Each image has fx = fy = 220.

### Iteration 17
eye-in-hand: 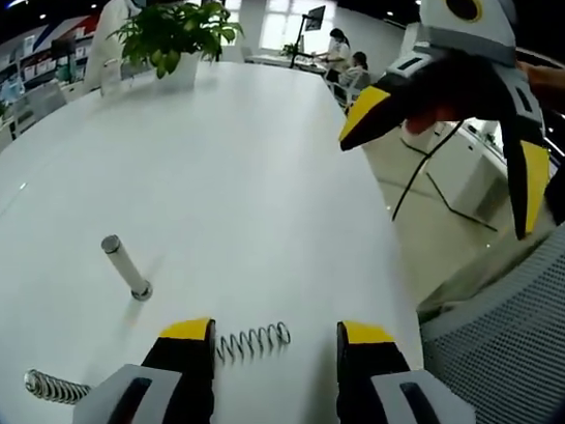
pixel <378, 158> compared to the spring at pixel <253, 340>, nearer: The spring at pixel <253, 340>
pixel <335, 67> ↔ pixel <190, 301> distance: 3342 millimetres

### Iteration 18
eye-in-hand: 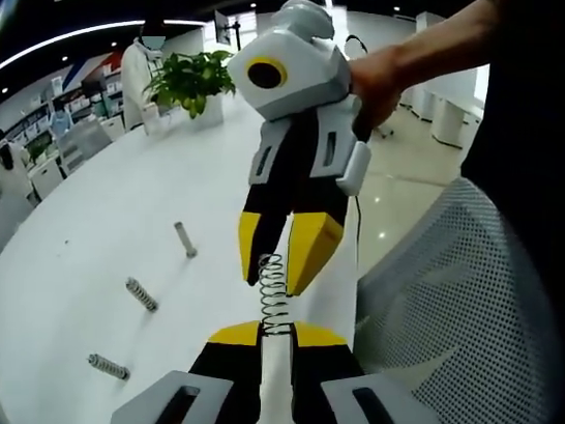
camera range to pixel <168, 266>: 271 millimetres
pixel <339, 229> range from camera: 122 millimetres
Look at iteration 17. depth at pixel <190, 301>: 133 millimetres

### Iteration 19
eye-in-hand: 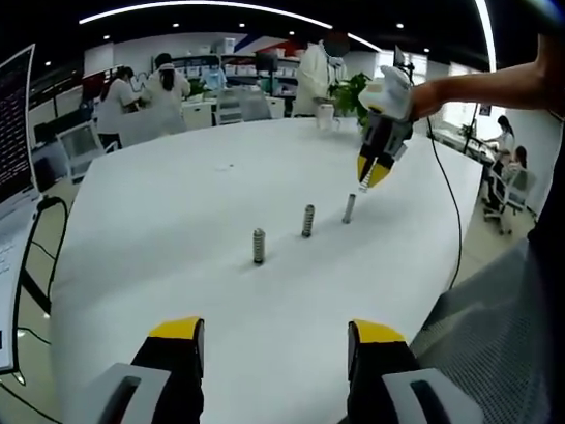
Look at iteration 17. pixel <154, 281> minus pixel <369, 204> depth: -117 millimetres
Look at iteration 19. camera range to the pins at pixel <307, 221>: 346 millimetres
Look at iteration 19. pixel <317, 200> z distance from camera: 470 millimetres
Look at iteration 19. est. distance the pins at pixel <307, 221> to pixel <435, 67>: 6145 millimetres
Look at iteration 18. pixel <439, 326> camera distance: 130 millimetres
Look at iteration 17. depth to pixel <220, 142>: 307 millimetres
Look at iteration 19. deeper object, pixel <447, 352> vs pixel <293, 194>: Pixel <293, 194>
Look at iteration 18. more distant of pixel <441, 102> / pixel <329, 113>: Pixel <441, 102>
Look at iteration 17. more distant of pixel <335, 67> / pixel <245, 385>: Pixel <335, 67>
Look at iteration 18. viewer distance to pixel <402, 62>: 156 millimetres
